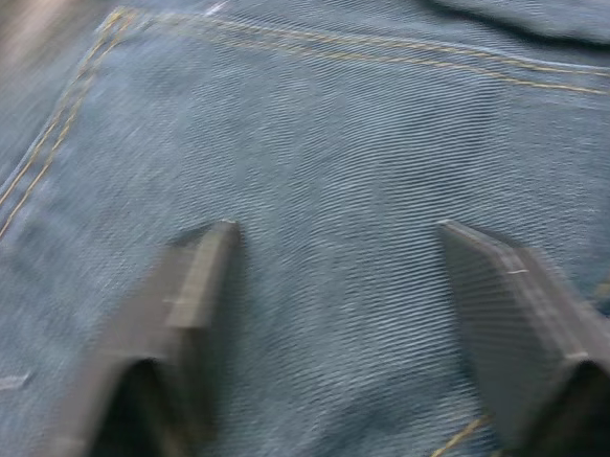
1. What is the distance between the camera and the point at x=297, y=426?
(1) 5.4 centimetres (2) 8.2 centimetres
2
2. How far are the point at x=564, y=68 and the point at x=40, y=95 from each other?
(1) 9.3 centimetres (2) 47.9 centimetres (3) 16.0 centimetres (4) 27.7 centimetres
3
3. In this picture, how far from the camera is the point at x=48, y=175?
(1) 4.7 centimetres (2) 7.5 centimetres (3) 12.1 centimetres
3
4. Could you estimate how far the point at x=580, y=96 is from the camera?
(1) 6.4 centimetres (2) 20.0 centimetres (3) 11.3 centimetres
3
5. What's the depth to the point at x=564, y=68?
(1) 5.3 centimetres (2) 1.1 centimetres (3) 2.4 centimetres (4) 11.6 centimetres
4
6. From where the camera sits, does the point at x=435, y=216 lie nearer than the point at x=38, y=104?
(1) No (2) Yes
2
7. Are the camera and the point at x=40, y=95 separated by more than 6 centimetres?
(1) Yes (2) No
1
